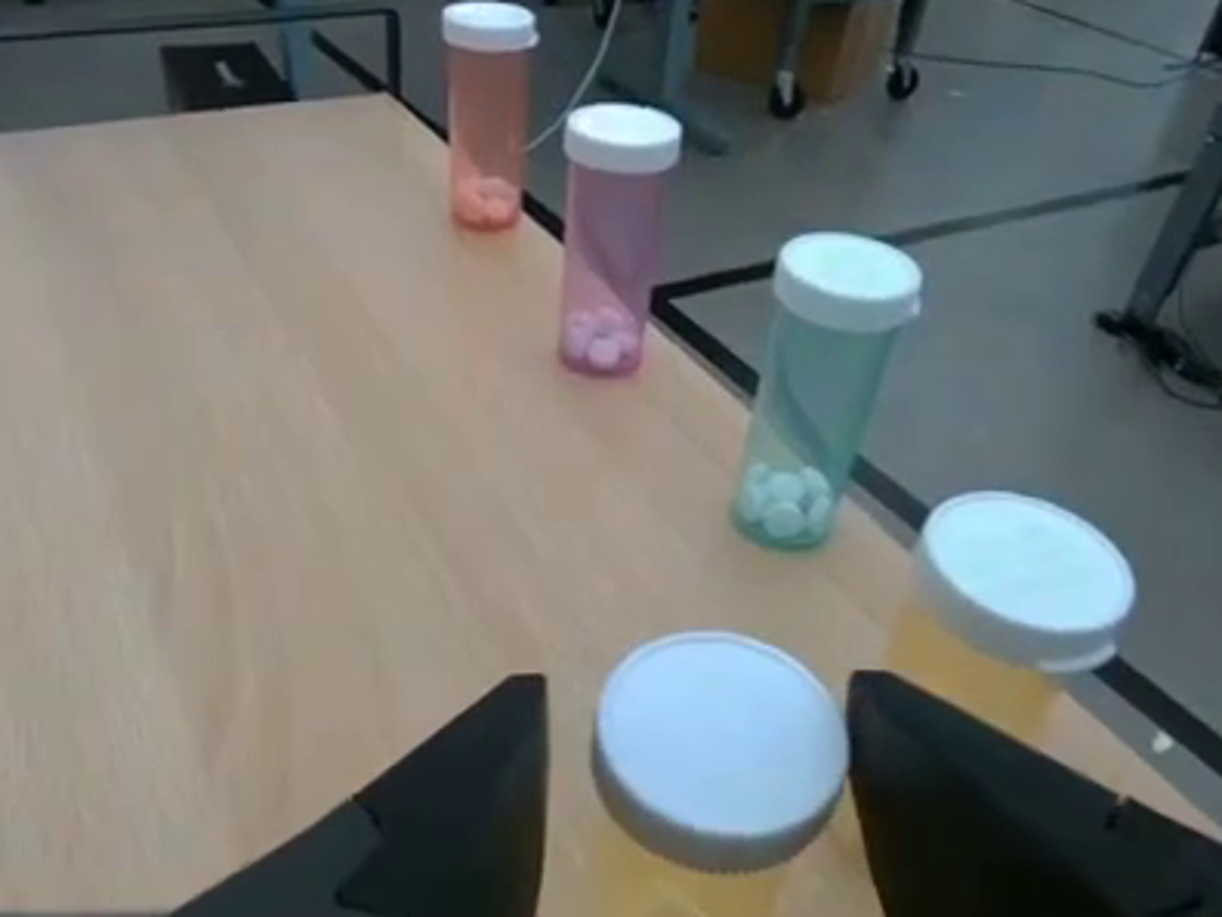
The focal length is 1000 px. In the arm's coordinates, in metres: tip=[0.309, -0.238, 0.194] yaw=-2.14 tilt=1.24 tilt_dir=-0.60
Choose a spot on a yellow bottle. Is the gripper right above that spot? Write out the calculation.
Yellow bottle: at (686, 859)
Where the gripper would land: (696, 710)
Error right in the image ≈ -0.001 m
Error up in the image ≈ -0.016 m
Image right, in the arm's axes = (cos(yaw), sin(yaw)) = (cos(-2.14), sin(-2.14)) = (-0.539, -0.842)
Image up, in the arm's axes = (-sin(yaw), cos(yaw)) = (0.842, -0.539)
Move = error right · image right + error up · image up = -0.001 · (-0.539, -0.842) + (-0.016) · (0.842, -0.539) = (-0.013, 0.009) m
New position = tip + move = (0.309, -0.238) + (-0.013, 0.009) = (0.296, -0.229) m
Length of the move = √((-0.013)² + 0.009²) = 0.016 m
Lined up (within 0.02 m)? 0.016 < 0.02, so yes
